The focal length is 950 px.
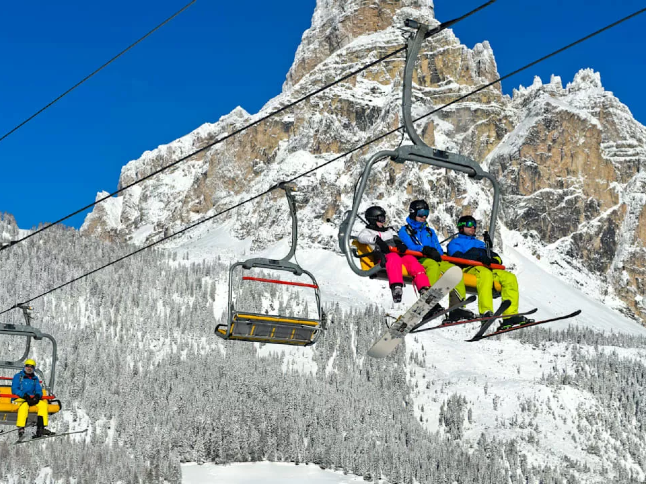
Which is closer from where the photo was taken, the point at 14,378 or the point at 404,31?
the point at 404,31

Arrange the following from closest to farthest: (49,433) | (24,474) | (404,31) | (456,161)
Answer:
(456,161) < (404,31) < (49,433) < (24,474)

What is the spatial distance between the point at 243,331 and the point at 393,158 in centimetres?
663

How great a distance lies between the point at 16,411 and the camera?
79.0ft

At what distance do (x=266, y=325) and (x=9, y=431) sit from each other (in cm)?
1207

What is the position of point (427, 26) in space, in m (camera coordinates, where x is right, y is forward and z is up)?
(1.38, 12.56, 2.84)

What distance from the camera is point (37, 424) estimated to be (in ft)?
77.9

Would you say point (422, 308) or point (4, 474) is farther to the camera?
point (4, 474)

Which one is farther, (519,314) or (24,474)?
(24,474)

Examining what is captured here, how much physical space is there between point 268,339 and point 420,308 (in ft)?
18.6

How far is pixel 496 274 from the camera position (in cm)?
1450

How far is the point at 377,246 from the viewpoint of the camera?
1443 centimetres

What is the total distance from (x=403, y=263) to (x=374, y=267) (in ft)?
1.46

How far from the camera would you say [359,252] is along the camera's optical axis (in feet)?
48.5

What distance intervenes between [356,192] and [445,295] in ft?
6.48

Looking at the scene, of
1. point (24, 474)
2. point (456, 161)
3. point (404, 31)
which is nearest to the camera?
point (456, 161)

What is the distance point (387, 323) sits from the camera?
14927 mm

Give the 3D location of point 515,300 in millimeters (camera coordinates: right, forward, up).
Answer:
(2876, 14281, -881)

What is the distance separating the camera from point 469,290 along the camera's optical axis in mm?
14291

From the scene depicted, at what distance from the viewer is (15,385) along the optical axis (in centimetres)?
2377

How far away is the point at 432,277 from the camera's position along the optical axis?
46.4 feet

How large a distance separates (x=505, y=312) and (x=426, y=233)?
1.73 m

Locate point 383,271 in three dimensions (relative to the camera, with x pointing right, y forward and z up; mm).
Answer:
(912, 14279, -448)
